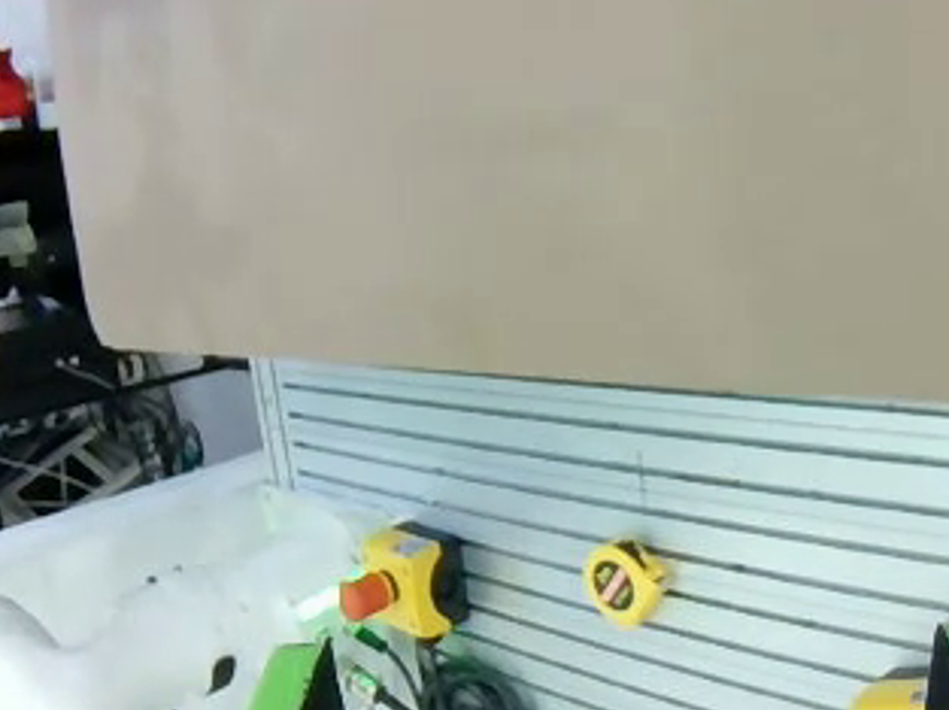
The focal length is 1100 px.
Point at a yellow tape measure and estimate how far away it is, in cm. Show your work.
Position in the image: (623, 571)
Edge pixels: (591, 554), (654, 607)
Apparent size = √((654 - 591)² + (607 - 554)²) = 82 px
Real size ≈ 6.1 cm
Depth = focal length × real size / apparent size = 1100 × 6.1 / 82 = 81.8 cm
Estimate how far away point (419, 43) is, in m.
0.618
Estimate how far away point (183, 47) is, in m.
0.797
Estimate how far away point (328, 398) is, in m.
1.018
